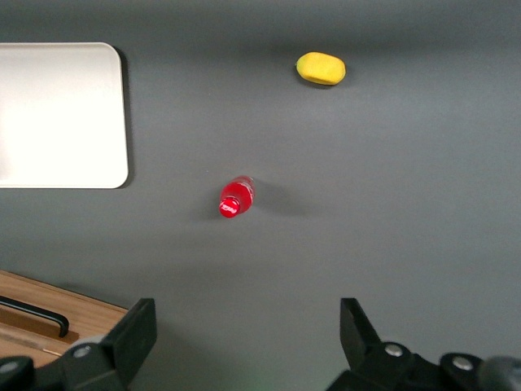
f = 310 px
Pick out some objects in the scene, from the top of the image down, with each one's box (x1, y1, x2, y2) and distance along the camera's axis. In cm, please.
- white tray: [0, 43, 128, 188], 58.6 cm
- yellow lemon: [296, 52, 346, 86], 53.1 cm
- red bottle: [219, 176, 255, 218], 45.2 cm
- wooden drawer box: [0, 270, 127, 367], 52.9 cm

